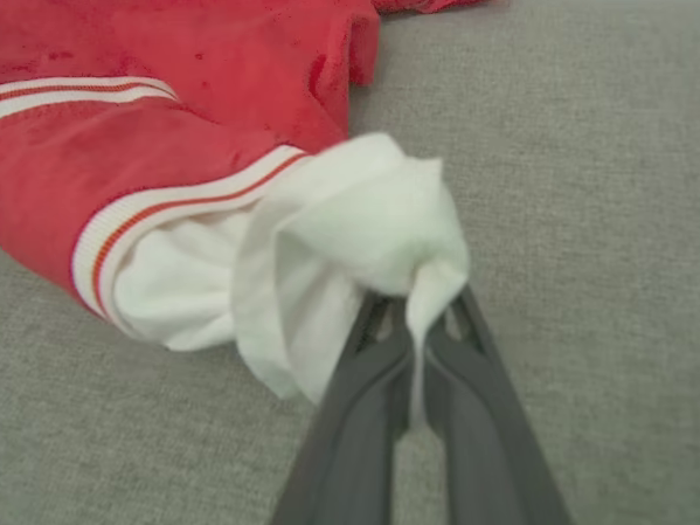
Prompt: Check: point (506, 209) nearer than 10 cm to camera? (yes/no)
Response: no

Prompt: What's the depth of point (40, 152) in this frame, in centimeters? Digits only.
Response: 16.7

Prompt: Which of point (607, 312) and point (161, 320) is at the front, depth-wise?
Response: point (161, 320)

